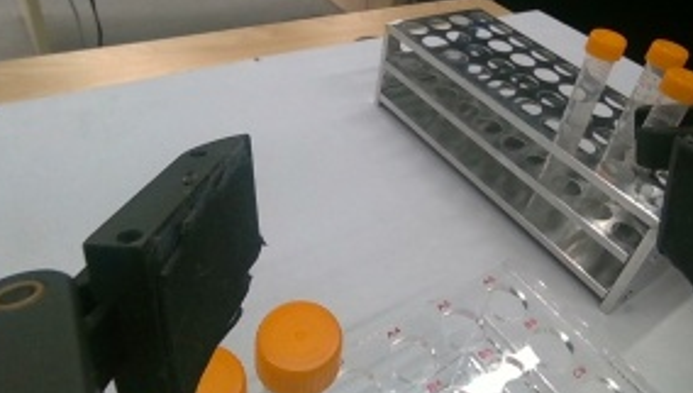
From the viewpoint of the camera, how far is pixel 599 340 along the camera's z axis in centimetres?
19.7

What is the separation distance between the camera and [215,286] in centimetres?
8.3

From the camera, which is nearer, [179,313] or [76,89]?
[179,313]

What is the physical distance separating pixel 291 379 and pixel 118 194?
0.248m

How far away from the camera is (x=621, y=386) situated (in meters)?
0.184

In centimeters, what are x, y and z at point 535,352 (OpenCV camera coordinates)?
(7.0, 5.8, 19.3)

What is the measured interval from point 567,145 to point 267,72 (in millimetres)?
270

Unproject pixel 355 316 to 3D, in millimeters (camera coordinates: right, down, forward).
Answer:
(5, 62, 284)

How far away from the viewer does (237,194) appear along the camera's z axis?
89 millimetres

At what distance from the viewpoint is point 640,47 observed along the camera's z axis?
3.753ft

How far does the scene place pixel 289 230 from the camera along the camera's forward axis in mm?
326

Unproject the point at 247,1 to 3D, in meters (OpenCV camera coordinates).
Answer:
(-0.408, -0.816, 2.212)

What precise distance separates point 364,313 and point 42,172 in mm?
217

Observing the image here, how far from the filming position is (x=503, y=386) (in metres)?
0.183

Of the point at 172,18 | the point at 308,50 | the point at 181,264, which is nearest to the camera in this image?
the point at 181,264

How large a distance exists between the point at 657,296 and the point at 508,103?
0.490 ft

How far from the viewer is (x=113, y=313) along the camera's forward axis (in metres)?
0.070

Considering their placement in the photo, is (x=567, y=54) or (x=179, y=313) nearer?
(x=179, y=313)

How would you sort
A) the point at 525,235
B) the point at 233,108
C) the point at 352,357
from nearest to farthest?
the point at 352,357 < the point at 525,235 < the point at 233,108

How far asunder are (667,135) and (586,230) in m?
0.068

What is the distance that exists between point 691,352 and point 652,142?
0.119 metres

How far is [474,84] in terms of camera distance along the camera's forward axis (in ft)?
1.115
